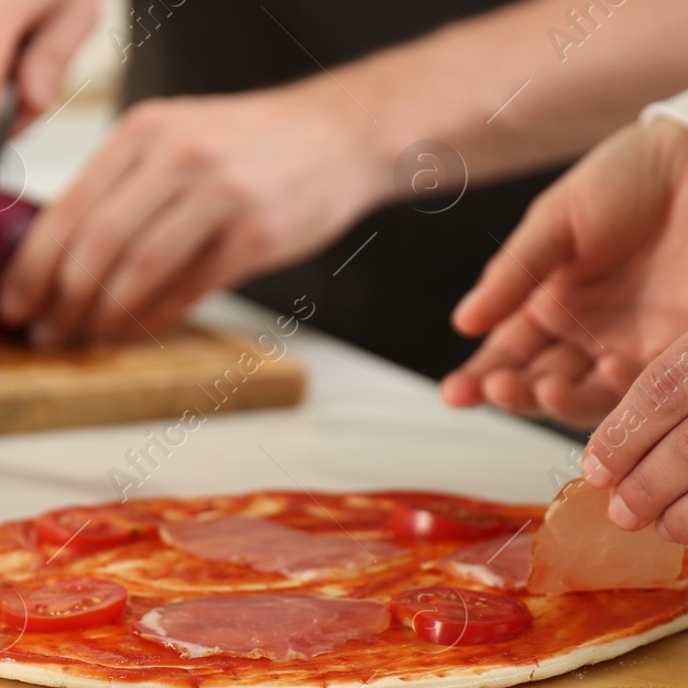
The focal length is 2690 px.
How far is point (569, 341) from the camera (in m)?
1.120
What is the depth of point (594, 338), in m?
1.121
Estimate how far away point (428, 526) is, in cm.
100.4
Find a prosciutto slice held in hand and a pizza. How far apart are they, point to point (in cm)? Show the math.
Prosciutto slice held in hand: at (598, 548), depth ≈ 92.8 cm
Pizza: at (301, 593), depth ≈ 94.6 cm
Gap across the image ≈ 10.4 cm
Depth gap = 94.6 − 92.8 = 1.8 cm
Total distance = √(gap across the image² + depth gap²) = √(10.4² + 1.8²) = 10.6 cm
